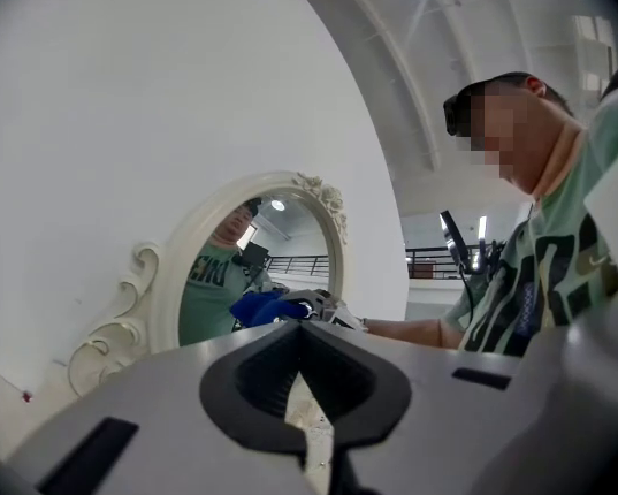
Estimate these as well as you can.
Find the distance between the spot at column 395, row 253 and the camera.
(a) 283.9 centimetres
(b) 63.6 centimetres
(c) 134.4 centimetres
(c)
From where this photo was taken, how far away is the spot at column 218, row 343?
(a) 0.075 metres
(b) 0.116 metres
(a)
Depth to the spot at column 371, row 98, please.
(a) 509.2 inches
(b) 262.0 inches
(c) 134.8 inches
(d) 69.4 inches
(c)
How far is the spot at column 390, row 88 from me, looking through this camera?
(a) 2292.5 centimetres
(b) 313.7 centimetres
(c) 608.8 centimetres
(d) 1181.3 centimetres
(b)
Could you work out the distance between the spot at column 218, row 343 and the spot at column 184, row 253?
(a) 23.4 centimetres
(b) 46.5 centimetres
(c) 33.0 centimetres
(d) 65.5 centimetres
(a)
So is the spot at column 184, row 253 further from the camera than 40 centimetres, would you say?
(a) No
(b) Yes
(a)
